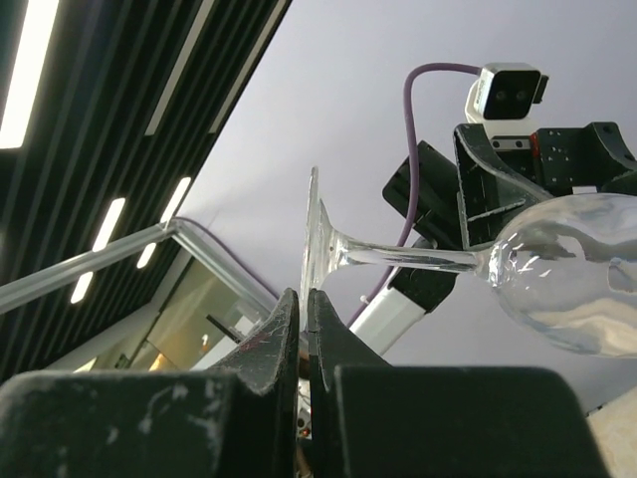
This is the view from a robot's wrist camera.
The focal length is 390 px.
**Question:** Checking: how far is the surface at (572, 171) from my camera right now (inches)? Digits only.
**Answer:** 12.2

**Question:** Is the surface at (280, 228) more distant from the camera than 20 inches? Reply YES or NO.
**Answer:** YES.

**Question:** Say the depth of the surface at (104, 224). (Unit: inches) Digits only.
**Answer:** 110.7

**Question:** Which has the larger distance to the camera, the surface at (220, 53) or the surface at (242, 272)?
**Answer:** surface at (220, 53)

**Question:** Work out how far the surface at (221, 185) is from the camera's viewpoint. (Unit: inches) Digits only.
**Answer:** 35.9

